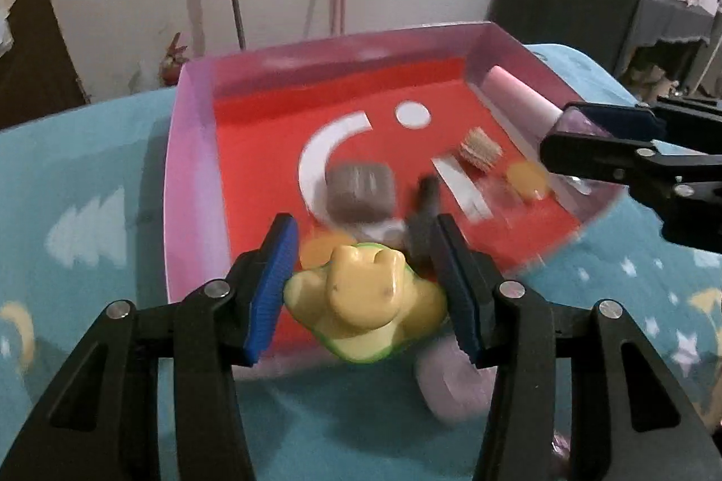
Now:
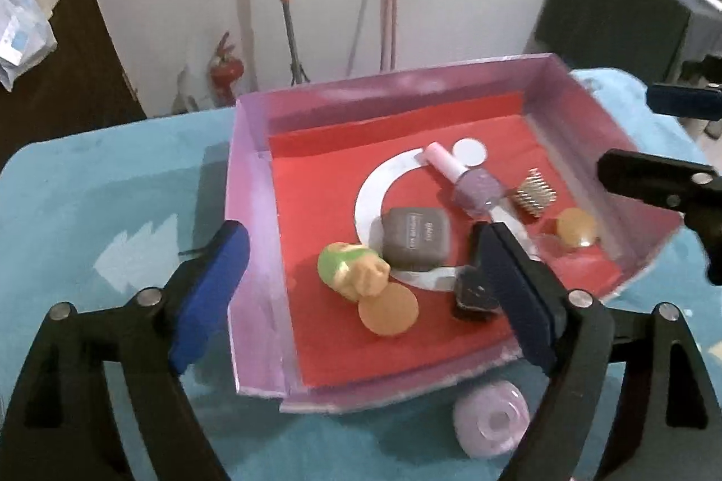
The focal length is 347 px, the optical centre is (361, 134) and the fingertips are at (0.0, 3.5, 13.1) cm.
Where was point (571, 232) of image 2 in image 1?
[522, 183]
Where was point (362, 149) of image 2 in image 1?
[305, 114]
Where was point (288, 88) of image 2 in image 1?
[231, 55]
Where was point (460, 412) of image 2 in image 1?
[423, 366]
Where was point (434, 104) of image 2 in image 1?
[376, 70]
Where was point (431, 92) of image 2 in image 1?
[373, 58]
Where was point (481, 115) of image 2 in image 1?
[423, 80]
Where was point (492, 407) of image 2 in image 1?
[457, 361]
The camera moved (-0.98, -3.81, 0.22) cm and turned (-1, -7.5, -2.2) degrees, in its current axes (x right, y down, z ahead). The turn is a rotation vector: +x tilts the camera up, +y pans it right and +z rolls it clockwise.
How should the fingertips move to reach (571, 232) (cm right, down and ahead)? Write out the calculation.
Match in image 1: (522, 183)
Lens distortion: too large to triangulate
Estimated depth: about 22.9 cm
Right of the camera: about 16.5 cm
Down from the camera: about 7.8 cm
Offset = (right, down, depth) - fingertips = (16.5, 7.8, 22.9) - (0.0, 3.5, 13.1) = (16.5, 4.3, 9.8) cm
If I closed now, would that point be between the fingertips? no
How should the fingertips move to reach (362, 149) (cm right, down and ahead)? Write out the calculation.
Match in image 1: (305, 114)
Lens distortion: small
Without the rotation = (305, 114) rotated by (1, 7.5, 2.2) degrees = (352, 107)
Shift in y = 107 - 149 = -42 px
Pixels from centre = 107 - 134 = -27 px
Depth = (focal length * move down - pixels from centre * move ahead) / shift = (347 * (-3.81) - (-27) * 0.22) / (-42) = (-1322.07 - (-5.94)) / (-42) = -1316.13 / (-42) = 31.3 cm
Right of the camera = (x - centre x) * depth / focal length = (362 - 361) * 31.3 / 347 = 0.1 cm
Down from the camera = (y - centre y) * depth / focal length = (149 - 134) * 31.3 / 347 = 1.4 cm
Offset = (right, down, depth) - fingertips = (0.1, 1.4, 31.3) - (0.0, 3.5, 13.1) = (0.1, -2.1, 18.2) cm
If I closed now, would that point be between the fingertips? no
